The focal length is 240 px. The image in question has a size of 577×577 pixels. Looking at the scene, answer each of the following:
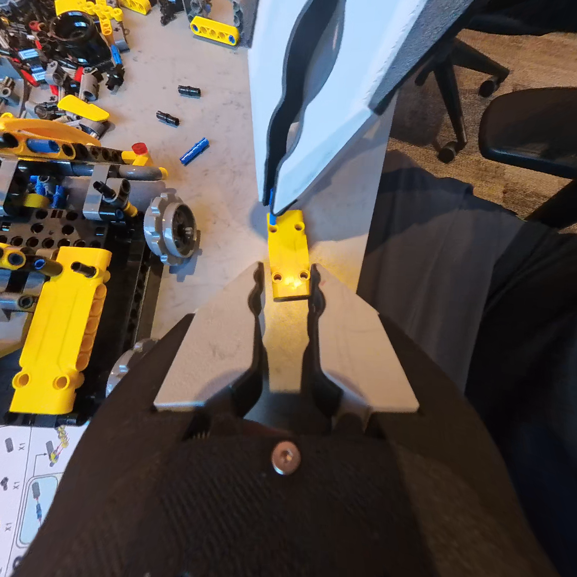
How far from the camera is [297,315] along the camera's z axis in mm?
149

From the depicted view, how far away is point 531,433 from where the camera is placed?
153 mm

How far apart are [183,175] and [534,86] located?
5.388ft

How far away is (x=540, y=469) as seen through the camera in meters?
0.14

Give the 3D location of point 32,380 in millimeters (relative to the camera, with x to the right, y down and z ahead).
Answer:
(-107, 39, 101)

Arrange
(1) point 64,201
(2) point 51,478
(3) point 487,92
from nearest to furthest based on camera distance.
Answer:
(2) point 51,478 < (1) point 64,201 < (3) point 487,92

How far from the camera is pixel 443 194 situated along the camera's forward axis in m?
0.27

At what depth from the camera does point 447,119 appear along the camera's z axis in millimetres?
1008

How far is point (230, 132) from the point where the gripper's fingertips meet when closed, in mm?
112

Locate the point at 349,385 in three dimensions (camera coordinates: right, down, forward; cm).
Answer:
(1.7, 2.7, 6.8)

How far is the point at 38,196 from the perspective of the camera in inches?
5.19

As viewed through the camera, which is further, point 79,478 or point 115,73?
point 115,73

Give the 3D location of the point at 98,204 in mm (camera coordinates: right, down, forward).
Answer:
(-96, -42, 122)

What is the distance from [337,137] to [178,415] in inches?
4.40

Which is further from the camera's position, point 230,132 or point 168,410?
point 230,132

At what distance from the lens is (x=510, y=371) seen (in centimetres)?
18.0

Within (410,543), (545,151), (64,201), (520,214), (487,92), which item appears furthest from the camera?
(487,92)

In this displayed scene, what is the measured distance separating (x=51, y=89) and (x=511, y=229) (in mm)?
426

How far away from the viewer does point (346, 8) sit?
3.20 inches

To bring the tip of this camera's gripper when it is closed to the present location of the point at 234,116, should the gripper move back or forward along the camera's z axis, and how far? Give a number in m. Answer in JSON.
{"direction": "forward", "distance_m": 0.030}

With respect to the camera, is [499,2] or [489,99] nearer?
[499,2]

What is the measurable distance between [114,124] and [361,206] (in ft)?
0.63

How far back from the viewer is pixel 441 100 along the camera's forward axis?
1029 millimetres

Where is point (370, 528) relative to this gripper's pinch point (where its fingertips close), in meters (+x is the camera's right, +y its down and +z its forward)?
(0.014, 0.056, -0.111)

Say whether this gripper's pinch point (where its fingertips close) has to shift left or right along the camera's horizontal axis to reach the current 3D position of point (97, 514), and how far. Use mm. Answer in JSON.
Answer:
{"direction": "left", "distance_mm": 33}

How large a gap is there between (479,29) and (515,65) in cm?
104.1

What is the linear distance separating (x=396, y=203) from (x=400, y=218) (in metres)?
0.02
